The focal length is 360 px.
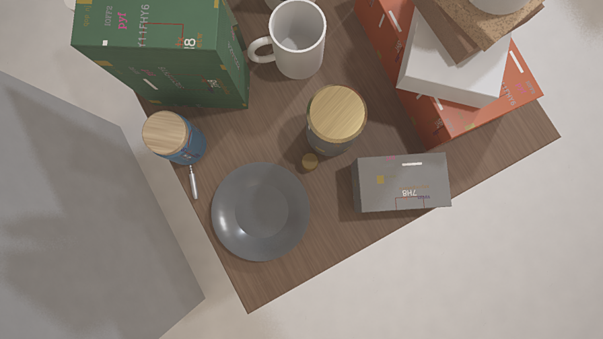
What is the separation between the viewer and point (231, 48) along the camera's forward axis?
0.414 m

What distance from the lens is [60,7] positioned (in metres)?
1.464

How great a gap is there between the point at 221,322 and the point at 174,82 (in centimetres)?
110.1

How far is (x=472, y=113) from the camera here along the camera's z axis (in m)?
0.447

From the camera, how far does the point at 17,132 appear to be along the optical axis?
2.601ft

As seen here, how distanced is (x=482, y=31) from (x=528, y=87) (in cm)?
14.2

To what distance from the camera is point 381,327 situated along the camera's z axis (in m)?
1.301

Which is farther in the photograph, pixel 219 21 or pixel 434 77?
pixel 434 77

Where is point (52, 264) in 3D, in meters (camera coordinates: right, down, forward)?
(-0.476, 0.182, 0.686)

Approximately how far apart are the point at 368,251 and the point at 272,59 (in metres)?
0.974

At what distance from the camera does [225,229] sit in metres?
0.512

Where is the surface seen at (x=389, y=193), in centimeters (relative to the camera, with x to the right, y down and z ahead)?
(11.3, 3.1, 46.1)

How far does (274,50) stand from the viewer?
1.629ft

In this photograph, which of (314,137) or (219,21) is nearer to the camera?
(219,21)

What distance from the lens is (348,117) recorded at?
0.430 meters

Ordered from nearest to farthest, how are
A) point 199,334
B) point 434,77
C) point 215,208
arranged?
point 434,77 → point 215,208 → point 199,334

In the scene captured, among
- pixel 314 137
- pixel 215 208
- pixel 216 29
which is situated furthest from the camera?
pixel 215 208

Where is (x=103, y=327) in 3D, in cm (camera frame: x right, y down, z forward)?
(-40.2, 32.1, 73.1)

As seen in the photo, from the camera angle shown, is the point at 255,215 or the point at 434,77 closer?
the point at 434,77

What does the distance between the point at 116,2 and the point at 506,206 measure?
140.9cm

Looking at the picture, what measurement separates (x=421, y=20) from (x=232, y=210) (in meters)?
0.351

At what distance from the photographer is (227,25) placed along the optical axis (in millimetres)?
391

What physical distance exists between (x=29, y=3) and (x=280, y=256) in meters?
1.657
